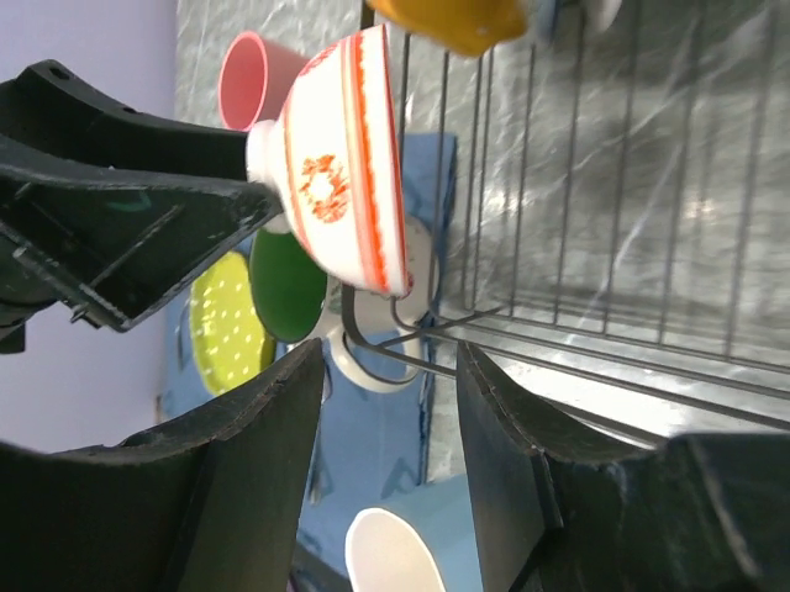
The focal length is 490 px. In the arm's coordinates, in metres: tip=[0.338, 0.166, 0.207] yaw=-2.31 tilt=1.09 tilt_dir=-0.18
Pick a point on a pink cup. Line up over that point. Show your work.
Pink cup: at (242, 74)
Spot straight below the gripper: (632, 319)
Offset right in the image ~ -0.282 m
Offset up in the image ~ 0.198 m
Image right, in the arm's axes = (cos(yaw), sin(yaw)) = (cos(-2.31), sin(-2.31)) = (-0.674, -0.739)
Image up, in the arm's axes = (-sin(yaw), cos(yaw)) = (0.739, -0.674)
Move = offset right * image right + offset up * image up = -0.282 * (-0.674, -0.739) + 0.198 * (0.739, -0.674) = (0.336, 0.075) m
Target = tip + move = (0.338, 0.166) + (0.336, 0.075) = (0.674, 0.241) m
Distance to move = sqrt(0.336**2 + 0.075**2) = 0.344 m
Lined up before moving (within 0.02 m)? 0.344 >= 0.02, so no
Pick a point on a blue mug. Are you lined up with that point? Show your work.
Blue mug: at (401, 560)
Spot straight below the gripper: (632, 319)
Offset right in the image ~ -0.108 m
Offset up in the image ~ -0.156 m
Image right, in the arm's axes = (cos(yaw), sin(yaw)) = (cos(-2.31), sin(-2.31)) = (-0.674, -0.739)
Image up, in the arm's axes = (-sin(yaw), cos(yaw)) = (0.739, -0.674)
Move = offset right * image right + offset up * image up = -0.108 * (-0.674, -0.739) + (-0.156) * (0.739, -0.674) = (-0.042, 0.185) m
Target = tip + move = (0.338, 0.166) + (-0.042, 0.185) = (0.296, 0.351) m
Distance to move = sqrt((-0.042)**2 + 0.185**2) = 0.190 m
Lined up (within 0.02 m)? 0.190 >= 0.02, so no
